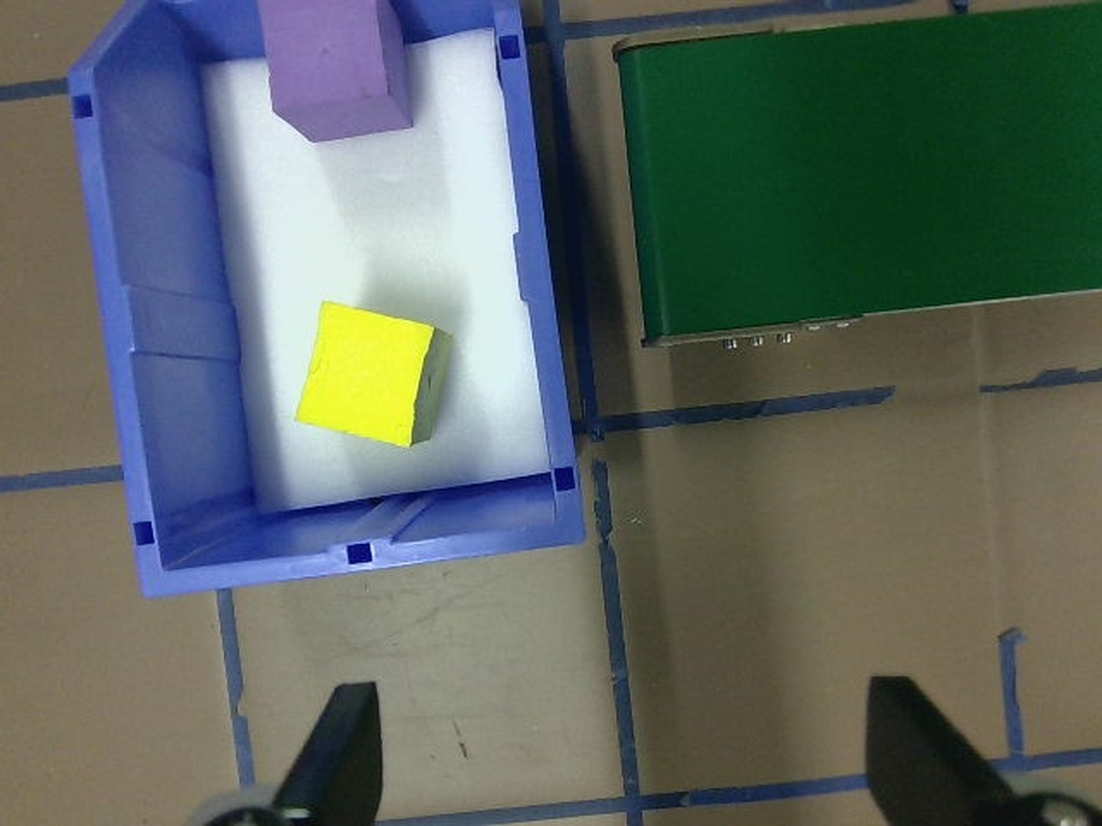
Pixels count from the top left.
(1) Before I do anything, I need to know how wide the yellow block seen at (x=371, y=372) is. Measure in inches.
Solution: about 2.3 in
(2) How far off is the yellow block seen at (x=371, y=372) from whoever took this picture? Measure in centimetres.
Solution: about 40.0 cm
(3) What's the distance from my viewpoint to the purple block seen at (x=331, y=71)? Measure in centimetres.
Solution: about 39.7 cm
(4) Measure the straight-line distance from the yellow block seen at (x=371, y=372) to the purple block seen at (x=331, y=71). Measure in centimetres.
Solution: about 15.1 cm
